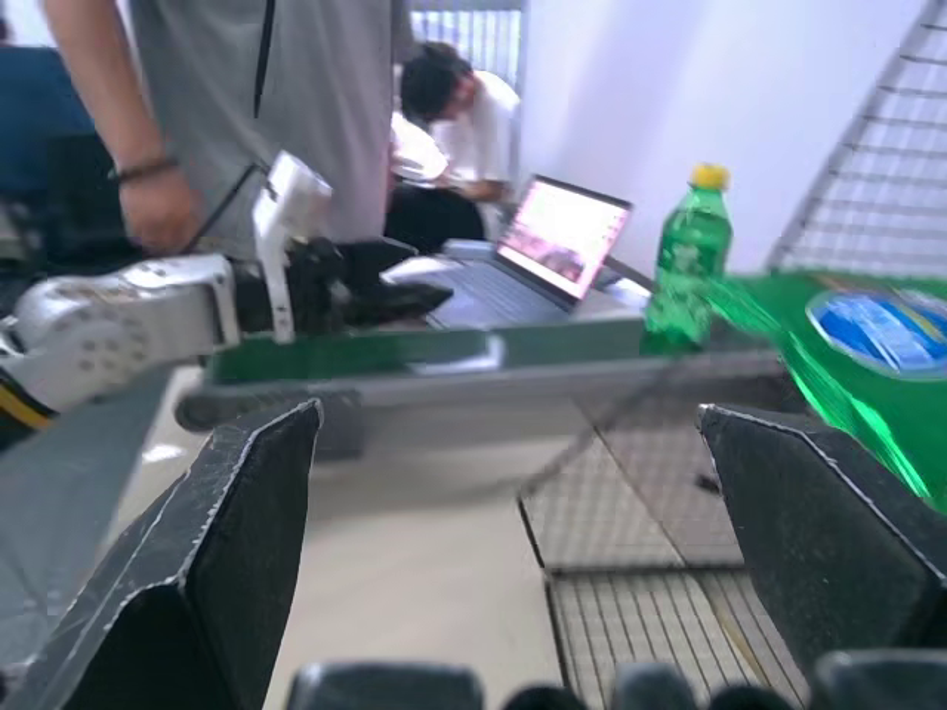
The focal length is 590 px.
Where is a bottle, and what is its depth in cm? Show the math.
Location: (699, 230)
Edges: (659, 252), (725, 266)
Span in the image = √((725 − 659)² + (266 − 252)²) = 67 px
Actual span ≈ 5.9 cm
Distance = focal length × actual span / span in the image = 590 × 5.9 / 67 = 52.0 cm
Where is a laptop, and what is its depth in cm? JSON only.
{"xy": [508, 299], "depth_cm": 98.3}
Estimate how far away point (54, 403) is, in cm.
31.2
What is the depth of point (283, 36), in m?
0.83
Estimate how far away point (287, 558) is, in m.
0.08
